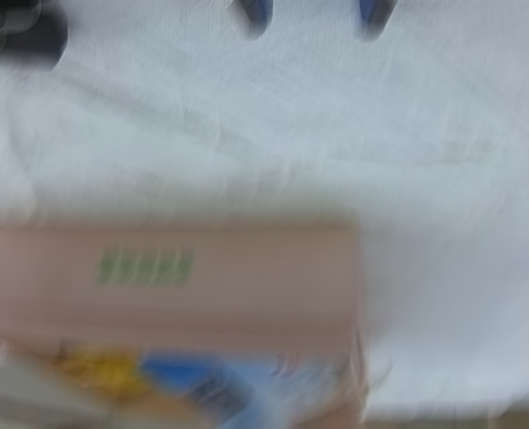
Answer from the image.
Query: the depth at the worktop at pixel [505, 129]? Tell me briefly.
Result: 8.1 inches from the camera.
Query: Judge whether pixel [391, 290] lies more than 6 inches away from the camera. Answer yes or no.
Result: Yes
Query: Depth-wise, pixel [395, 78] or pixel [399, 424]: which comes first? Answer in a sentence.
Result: Pretty sure it's pixel [395, 78].
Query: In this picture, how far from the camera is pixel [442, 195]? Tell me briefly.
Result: Approximately 9.9 inches.
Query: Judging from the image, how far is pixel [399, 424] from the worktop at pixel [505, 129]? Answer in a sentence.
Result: That's roughly 39.2 inches.
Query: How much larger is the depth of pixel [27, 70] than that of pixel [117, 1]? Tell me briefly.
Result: By about 1.2 inches.
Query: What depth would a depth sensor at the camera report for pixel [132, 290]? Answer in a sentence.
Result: The camera is 10.8 inches from pixel [132, 290].
